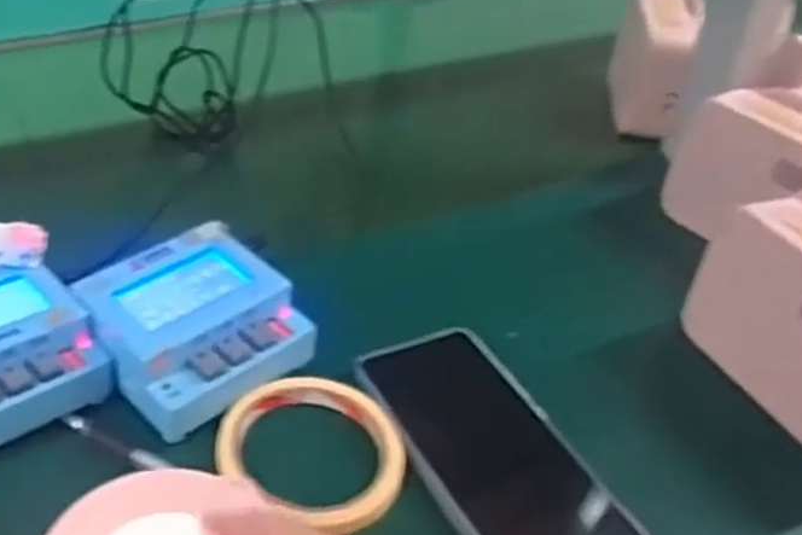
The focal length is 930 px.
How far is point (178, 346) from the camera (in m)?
0.500
